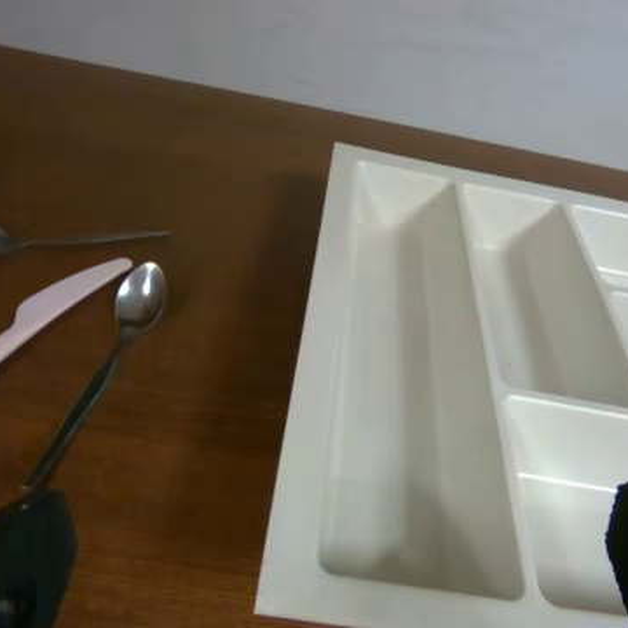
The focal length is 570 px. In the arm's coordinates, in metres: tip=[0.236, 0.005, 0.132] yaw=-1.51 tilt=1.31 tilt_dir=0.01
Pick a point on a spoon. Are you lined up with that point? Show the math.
Spoon: at (140, 299)
Going straight down, the gripper lands: below the image
Error right in the image: about -0.089 m
Error up in the image: about 0.187 m
Image right, in the arm's axes = (cos(yaw), sin(yaw)) = (cos(-1.51), sin(-1.51)) = (0.061, -0.998)
Image up, in the arm's axes = (-sin(yaw), cos(yaw)) = (0.998, 0.061)
Move = error right * image right + error up * image up = -0.089 * (0.061, -0.998) + 0.187 * (0.998, 0.061) = (0.181, 0.100) m
Target = tip + move = (0.236, 0.005) + (0.181, 0.100) = (0.417, 0.105) m
Distance to move = sqrt(0.181^2 + 0.100^2) = 0.207 m
Lined up (within 0.02 m)? 0.207 >= 0.02, so no
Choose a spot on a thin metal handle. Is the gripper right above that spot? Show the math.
Thin metal handle: at (77, 416)
Going straight down, the gripper lands: below the image
Error right in the image: about -0.099 m
Error up in the image: about 0.117 m
Image right, in the arm's axes = (cos(yaw), sin(yaw)) = (cos(-1.51), sin(-1.51)) = (0.061, -0.998)
Image up, in the arm's axes = (-sin(yaw), cos(yaw)) = (0.998, 0.061)
Move = error right * image right + error up * image up = -0.099 * (0.061, -0.998) + 0.117 * (0.998, 0.061) = (0.111, 0.106) m
Target = tip + move = (0.236, 0.005) + (0.111, 0.106) = (0.347, 0.111) m
Distance to move = sqrt(0.111^2 + 0.106^2) = 0.153 m
Lined up (within 0.02 m)? 0.153 >= 0.02, so no
